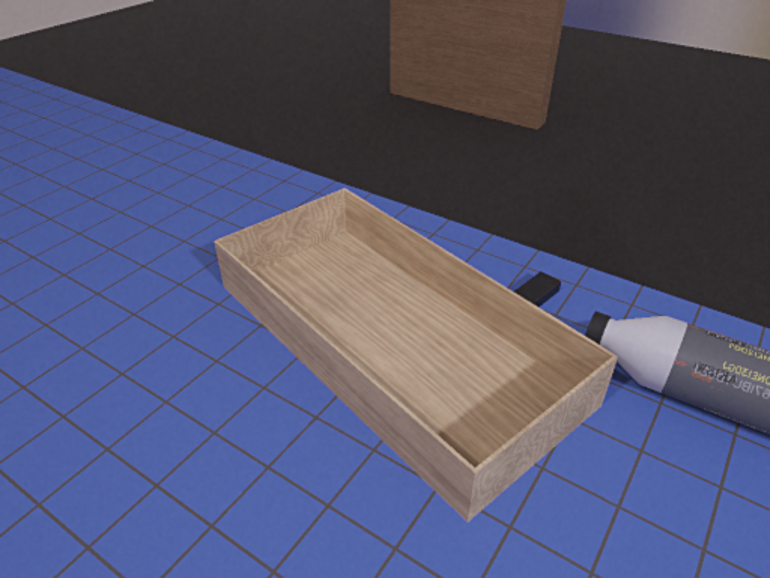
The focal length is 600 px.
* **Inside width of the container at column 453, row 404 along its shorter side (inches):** 5.8
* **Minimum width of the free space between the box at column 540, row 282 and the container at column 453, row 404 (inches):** 1.5
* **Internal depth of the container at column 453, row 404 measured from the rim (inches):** 2.1
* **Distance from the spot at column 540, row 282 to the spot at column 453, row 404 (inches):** 6.7
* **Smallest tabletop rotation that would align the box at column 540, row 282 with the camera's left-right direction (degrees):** 45
